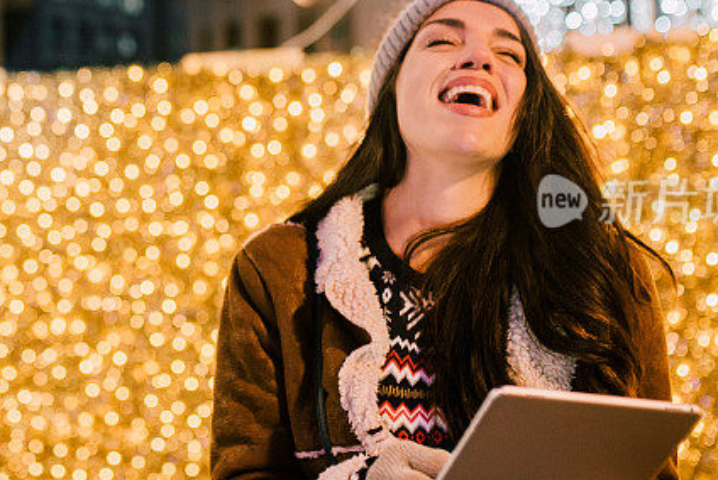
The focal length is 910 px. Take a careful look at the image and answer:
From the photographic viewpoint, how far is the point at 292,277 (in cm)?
175

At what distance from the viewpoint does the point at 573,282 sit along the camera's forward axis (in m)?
1.76

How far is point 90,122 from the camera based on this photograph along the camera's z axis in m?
3.86

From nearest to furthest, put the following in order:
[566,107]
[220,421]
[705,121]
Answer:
[220,421] < [566,107] < [705,121]

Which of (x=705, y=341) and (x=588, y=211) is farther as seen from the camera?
(x=705, y=341)

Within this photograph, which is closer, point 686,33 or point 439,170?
point 439,170

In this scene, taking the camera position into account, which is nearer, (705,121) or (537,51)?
(537,51)

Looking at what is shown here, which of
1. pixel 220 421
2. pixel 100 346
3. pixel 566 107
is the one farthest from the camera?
pixel 100 346

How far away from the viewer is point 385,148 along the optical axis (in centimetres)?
196

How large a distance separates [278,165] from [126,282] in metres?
0.86

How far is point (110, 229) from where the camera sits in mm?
3840

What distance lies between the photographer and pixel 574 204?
186 cm

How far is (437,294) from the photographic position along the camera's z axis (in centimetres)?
169

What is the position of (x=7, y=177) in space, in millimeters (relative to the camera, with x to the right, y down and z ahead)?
(-1622, -287, 4010)

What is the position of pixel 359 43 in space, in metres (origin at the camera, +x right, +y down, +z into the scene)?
(0.00, -6.81, 31.39)

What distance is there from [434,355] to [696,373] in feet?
6.13

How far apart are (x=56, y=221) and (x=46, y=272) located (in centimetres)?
24

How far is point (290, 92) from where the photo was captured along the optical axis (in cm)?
358

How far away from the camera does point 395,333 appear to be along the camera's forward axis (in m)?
1.69

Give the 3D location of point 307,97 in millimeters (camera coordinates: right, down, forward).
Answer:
(-206, -564, 3568)

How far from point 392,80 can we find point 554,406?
98 cm

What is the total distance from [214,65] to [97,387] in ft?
4.85

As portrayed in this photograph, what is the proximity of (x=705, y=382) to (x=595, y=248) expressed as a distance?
1666 millimetres
